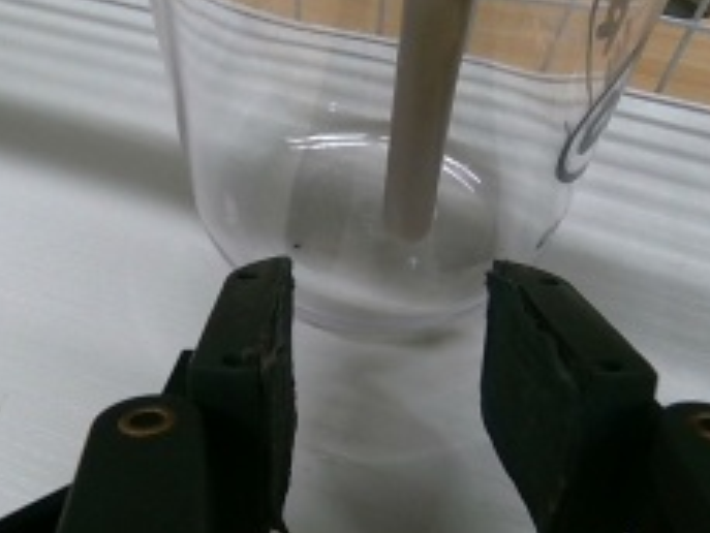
how about the spot at (581, 512), is it farther than 100 mm from the camera
Answer:
no
Okay, how far behind the spot at (624, 450) does the spot at (333, 460) sit? Report lengths in millimetres.
Answer:
44 mm
distance camera the spot at (106, 156)
Report lengths in millimetres.
Answer:
154 mm
I'd like the distance from the camera to the spot at (48, 72). Report lengths in millimetres.
Answer:
171 mm
